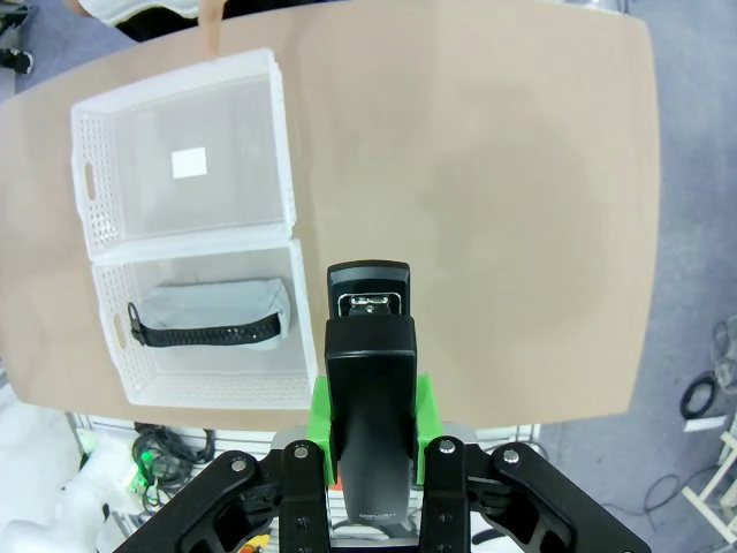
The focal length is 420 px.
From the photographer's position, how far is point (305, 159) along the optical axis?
48.9cm

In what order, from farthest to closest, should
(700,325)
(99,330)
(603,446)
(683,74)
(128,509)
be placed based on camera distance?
(603,446) → (700,325) → (683,74) → (128,509) → (99,330)

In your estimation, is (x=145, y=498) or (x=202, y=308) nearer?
(x=202, y=308)

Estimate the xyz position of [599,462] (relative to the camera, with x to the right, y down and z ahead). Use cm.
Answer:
(105.8, 83.0, 163.3)

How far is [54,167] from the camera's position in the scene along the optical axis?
494 mm

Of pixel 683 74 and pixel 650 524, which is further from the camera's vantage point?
pixel 650 524

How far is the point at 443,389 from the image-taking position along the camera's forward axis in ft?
1.871

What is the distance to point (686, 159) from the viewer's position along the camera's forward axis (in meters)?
1.220

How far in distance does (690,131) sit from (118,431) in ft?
6.724

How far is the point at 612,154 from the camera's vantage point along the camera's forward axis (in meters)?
0.462

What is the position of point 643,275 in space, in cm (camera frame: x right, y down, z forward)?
(38.2, -1.3, 50.6)

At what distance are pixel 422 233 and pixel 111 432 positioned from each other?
0.831m

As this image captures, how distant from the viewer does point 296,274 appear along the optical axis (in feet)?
1.511

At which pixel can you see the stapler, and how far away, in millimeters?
[369,380], 113 millimeters

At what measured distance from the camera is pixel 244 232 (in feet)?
1.577

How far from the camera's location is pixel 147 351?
567 mm

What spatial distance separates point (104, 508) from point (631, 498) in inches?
90.24

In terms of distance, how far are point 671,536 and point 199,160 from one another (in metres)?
3.069
